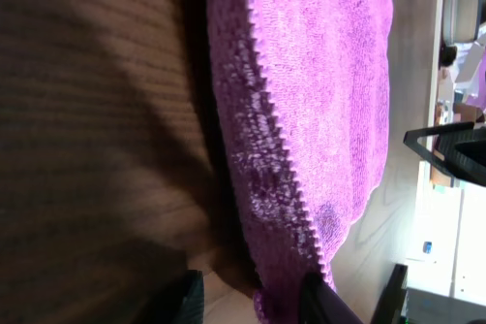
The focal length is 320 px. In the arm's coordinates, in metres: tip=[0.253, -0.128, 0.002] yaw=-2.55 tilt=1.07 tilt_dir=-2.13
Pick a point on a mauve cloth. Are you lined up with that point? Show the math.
Mauve cloth: pixel (299, 49)
Where the gripper would land, going straight down: (201, 274)
Gap right in the image ≈ 0.061 m
Gap up in the image ≈ 0.087 m
Image right, in the arm's axes = (cos(yaw), sin(yaw)) = (cos(-2.55), sin(-2.55)) = (-0.830, -0.558)
Image up, in the arm's axes = (-sin(yaw), cos(yaw)) = (0.558, -0.830)
Move = gap right × image right + gap up × image up = 0.061 × (-0.830, -0.558) + 0.087 × (0.558, -0.830) = (-0.002, -0.106) m
New position = tip + move = (0.253, -0.128) + (-0.002, -0.106) = (0.251, -0.234) m
Distance to move = √((-0.002)² + (-0.106)²) = 0.106 m
Lined up (within 0.02 m)? 0.106 ≥ 0.02, so no
